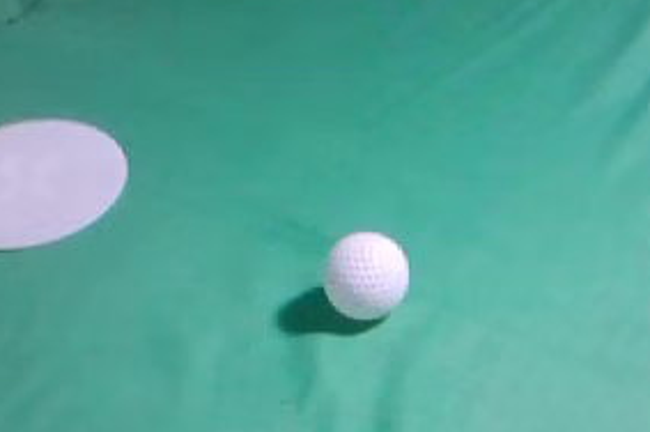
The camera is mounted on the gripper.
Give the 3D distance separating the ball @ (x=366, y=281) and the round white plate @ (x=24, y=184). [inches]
In the real scene, the ball @ (x=366, y=281) and the round white plate @ (x=24, y=184) are separated by 10.7 inches, point to point.
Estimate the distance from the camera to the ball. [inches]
Looking through the camera, the ball is about 20.2 inches away.
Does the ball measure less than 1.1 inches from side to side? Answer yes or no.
No
